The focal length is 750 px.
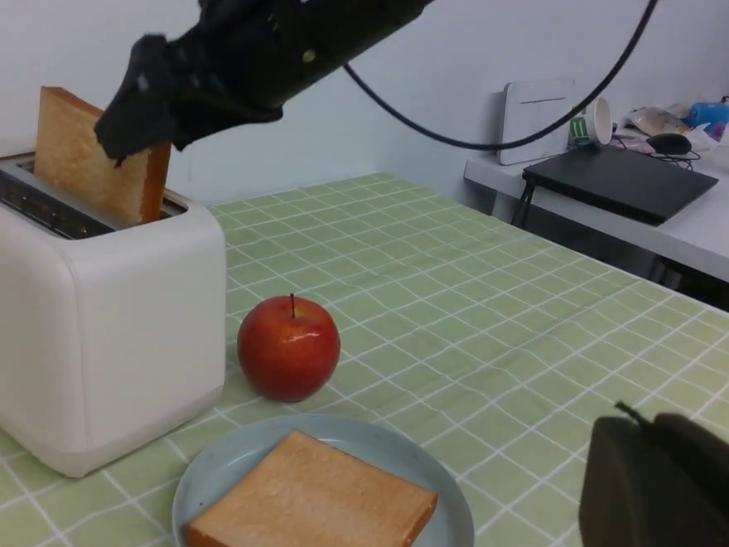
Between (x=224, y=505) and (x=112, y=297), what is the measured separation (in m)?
0.14

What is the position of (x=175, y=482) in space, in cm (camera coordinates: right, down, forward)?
(-12.4, 13.7, 48.8)

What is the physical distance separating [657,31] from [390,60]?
94.9 cm

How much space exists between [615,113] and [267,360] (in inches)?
55.63

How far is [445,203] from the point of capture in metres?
1.11

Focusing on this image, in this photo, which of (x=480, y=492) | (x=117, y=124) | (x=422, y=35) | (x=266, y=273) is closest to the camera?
(x=117, y=124)

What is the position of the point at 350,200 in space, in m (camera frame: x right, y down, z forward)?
(-0.019, -0.103, 1.061)

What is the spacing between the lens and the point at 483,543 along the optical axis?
491mm

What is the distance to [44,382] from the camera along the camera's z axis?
0.43 m

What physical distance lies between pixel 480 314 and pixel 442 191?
0.57 metres

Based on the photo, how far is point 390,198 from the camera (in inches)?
43.21

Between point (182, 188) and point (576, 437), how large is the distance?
1.795 feet

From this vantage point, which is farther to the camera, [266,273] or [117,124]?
[266,273]

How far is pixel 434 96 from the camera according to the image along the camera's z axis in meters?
1.19

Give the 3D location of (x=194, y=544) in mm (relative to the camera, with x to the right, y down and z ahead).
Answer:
(-98, 156, 430)

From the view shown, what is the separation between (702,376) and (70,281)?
59.3 cm

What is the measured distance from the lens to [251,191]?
99.7 centimetres

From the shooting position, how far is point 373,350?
0.69 meters

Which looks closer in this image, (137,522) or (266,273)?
(137,522)

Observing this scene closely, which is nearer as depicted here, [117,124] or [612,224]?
[117,124]

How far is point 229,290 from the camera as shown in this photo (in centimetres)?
75.1

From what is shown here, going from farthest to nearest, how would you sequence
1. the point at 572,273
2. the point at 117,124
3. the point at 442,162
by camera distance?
1. the point at 442,162
2. the point at 572,273
3. the point at 117,124

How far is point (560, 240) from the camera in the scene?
54.35 inches
